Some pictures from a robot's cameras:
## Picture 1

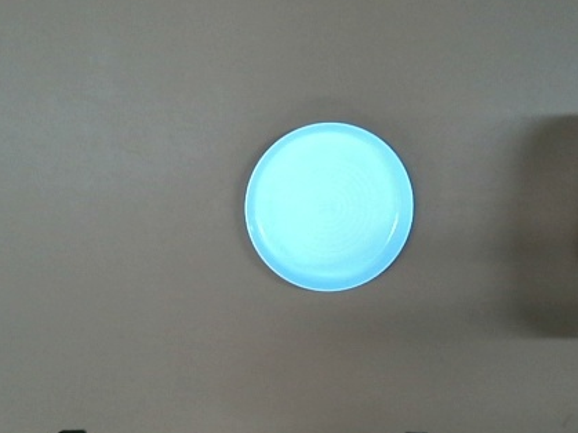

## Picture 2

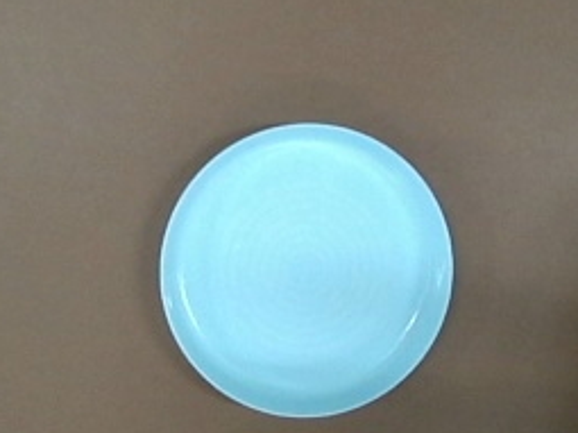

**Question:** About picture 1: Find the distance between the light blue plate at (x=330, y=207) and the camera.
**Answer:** roughly 60.4 cm

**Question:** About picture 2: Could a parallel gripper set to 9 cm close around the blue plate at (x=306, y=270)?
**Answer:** no

